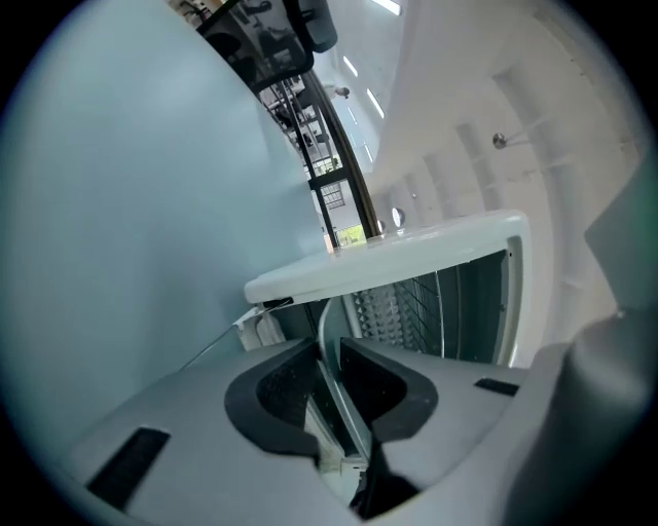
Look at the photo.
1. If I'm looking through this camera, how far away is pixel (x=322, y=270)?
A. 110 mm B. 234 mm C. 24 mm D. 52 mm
A
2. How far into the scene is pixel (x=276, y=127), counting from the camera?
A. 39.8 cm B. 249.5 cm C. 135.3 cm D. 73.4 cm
A
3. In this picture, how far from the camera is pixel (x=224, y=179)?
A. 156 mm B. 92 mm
A
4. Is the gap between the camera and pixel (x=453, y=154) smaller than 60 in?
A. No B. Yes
A
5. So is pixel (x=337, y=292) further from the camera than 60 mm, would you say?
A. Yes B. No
A
